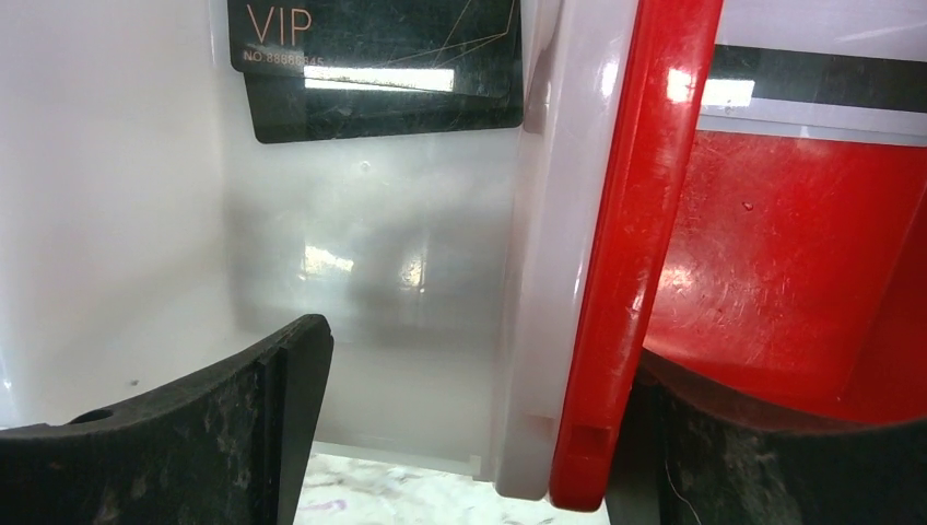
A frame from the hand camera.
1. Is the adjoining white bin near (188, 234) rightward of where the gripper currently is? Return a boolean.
false
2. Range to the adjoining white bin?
The adjoining white bin sits 16.8 centimetres from the camera.
